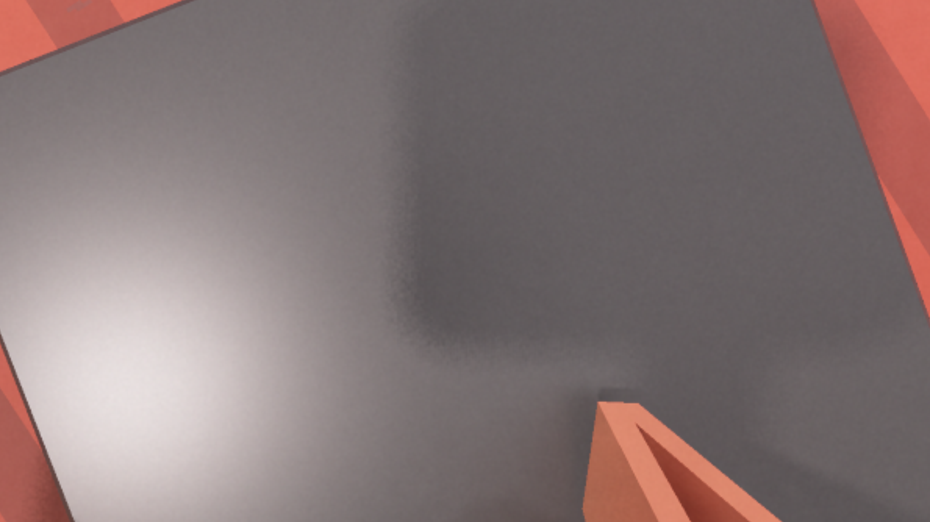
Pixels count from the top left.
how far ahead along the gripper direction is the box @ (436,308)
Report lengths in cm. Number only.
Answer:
1.2
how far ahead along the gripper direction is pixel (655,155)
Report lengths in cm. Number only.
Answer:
1.9
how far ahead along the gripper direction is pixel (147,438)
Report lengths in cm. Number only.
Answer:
0.6
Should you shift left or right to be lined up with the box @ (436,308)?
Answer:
right
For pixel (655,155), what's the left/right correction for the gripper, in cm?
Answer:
right: 4.7
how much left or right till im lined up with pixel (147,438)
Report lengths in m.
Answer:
left: 0.011
